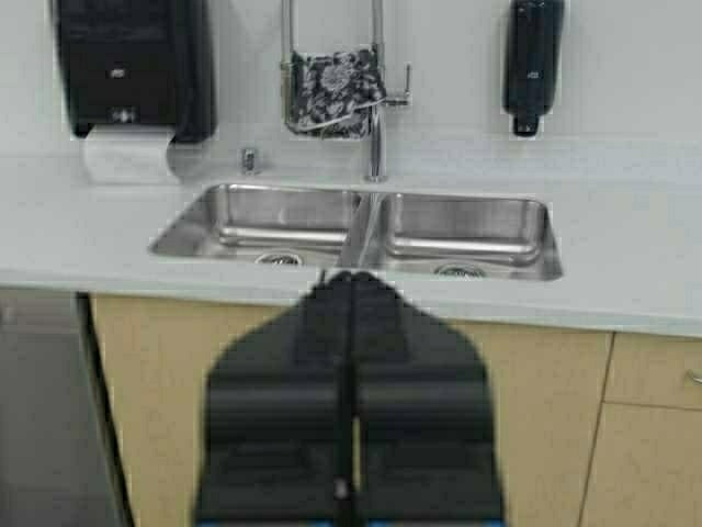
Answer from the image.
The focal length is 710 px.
Q: From the camera, how far is the spot at pixel (221, 276)? Use a full sentence.
A: From the viewpoint of this photo, the spot at pixel (221, 276) is 1.10 metres away.
Q: The spot at pixel (455, 88) is how far from the camera? Use a full sentence.
A: The picture puts the spot at pixel (455, 88) at a depth of 1.44 metres.
Q: Tell me the distance between the camera and the spot at pixel (135, 136). Use a full sentence.
A: From where the picture was taken, the spot at pixel (135, 136) is about 1.41 metres away.
Q: Which is closest to the camera between the spot at pixel (329, 166) and the spot at pixel (595, 261)? Use a full sentence.
A: Comparing the spot at pixel (329, 166) and the spot at pixel (595, 261), the smaller distance from the camera belongs to the spot at pixel (595, 261).
Q: Need the closer of the spot at pixel (683, 176) and the spot at pixel (156, 251) to the camera. Use a full sentence.
A: Comparing the spot at pixel (683, 176) with the spot at pixel (156, 251), the nearer to the camera is the spot at pixel (156, 251).
Q: Based on this photo, what's the distance between the spot at pixel (156, 251) and the spot at pixel (595, 261)? Use a full sentence.
A: A straight line from the spot at pixel (156, 251) to the spot at pixel (595, 261) would be 0.74 metres long.
